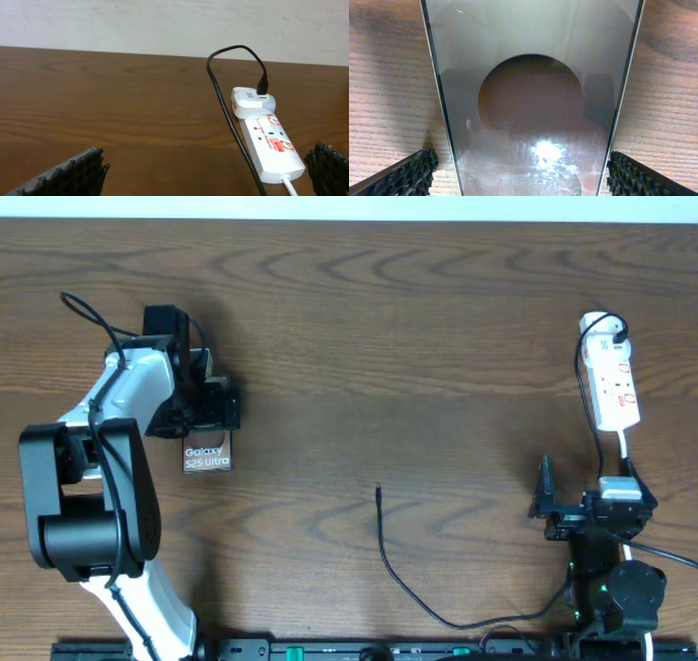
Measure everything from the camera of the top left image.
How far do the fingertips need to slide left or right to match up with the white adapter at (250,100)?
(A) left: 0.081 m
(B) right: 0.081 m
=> (B)
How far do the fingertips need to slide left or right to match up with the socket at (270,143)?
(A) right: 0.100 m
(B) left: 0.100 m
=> (A)
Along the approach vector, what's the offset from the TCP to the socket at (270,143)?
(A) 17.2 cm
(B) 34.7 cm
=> (A)
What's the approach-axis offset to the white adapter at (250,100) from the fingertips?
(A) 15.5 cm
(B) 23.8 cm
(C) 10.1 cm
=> (B)
